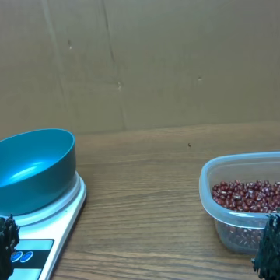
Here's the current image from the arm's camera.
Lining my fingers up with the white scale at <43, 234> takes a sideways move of 13 centimeters left.
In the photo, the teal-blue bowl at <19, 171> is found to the left of the gripper.
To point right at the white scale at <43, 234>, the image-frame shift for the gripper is down.
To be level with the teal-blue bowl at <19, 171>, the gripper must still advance 30 centimeters.
